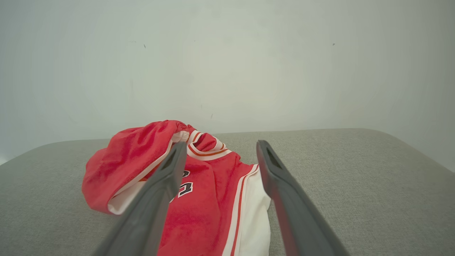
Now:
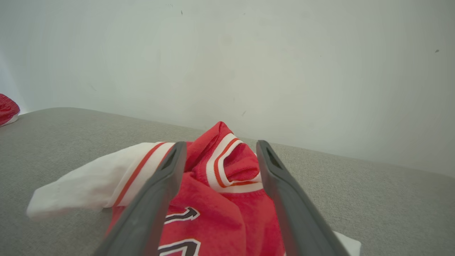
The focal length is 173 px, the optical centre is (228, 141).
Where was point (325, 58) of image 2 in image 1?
[258, 64]
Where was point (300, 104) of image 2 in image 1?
[251, 100]
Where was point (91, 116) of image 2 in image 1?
[85, 144]
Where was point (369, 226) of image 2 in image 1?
[291, 162]
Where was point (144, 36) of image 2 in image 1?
[115, 70]
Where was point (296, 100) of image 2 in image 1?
[247, 98]
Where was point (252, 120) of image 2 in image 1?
[219, 119]
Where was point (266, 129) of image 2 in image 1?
[231, 125]
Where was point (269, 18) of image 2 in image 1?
[212, 42]
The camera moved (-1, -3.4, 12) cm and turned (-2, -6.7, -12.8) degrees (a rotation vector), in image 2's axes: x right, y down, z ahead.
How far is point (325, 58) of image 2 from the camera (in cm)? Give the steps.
Match in image 1: (258, 64)
Lens distortion: small
Without the rotation = (258, 64) rotated by (2, 6.7, 12.8) degrees = (298, 65)
Disparity in x = 298 - 325 = -27 px
Pixels from centre = 298 - 228 = 70 px
Depth = (focal length * move right - pixels from centre * move ahead) / disparity = (173 * (-1) - 70 * 12) / (-27) = (-173 - 840) / (-27) = -1013 / (-27) = 37.5 cm
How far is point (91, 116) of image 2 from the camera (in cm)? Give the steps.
Match in image 1: (85, 144)
Lens distortion: small
Without the rotation = (85, 144) rotated by (2, 6.7, 12.8) degrees = (119, 111)
Disparity in x = 119 - 91 = 28 px
Pixels from centre = 119 - 228 = -109 px
Depth = (focal length * move right - pixels from centre * move ahead) / disparity = (173 * (-1) - (-109) * 12) / 28 = (-173 - (-1308)) / 28 = 1135 / 28 = 40.5 cm
